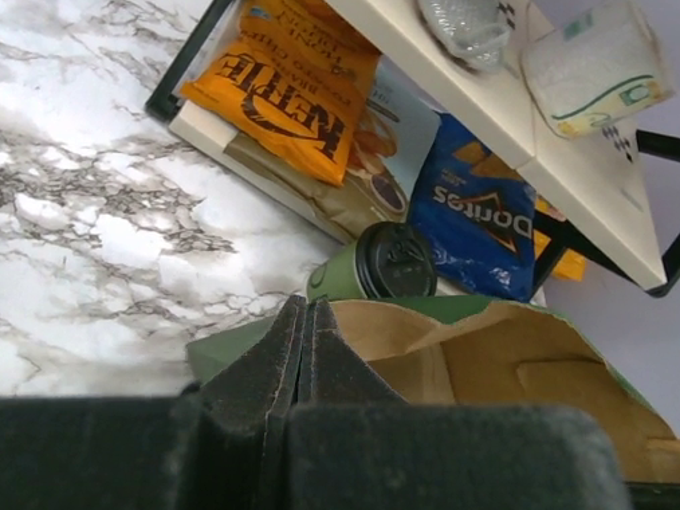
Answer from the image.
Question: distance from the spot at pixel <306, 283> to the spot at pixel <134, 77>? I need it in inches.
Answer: ~10.1 inches

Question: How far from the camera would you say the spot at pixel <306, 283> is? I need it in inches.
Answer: ~21.1 inches

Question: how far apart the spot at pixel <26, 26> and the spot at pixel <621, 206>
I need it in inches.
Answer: ~22.9 inches

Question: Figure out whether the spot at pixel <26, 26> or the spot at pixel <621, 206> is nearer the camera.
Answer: The spot at pixel <26, 26>

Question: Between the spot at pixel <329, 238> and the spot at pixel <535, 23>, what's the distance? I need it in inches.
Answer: ~12.4 inches

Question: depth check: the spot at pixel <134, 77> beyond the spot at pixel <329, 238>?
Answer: Nope

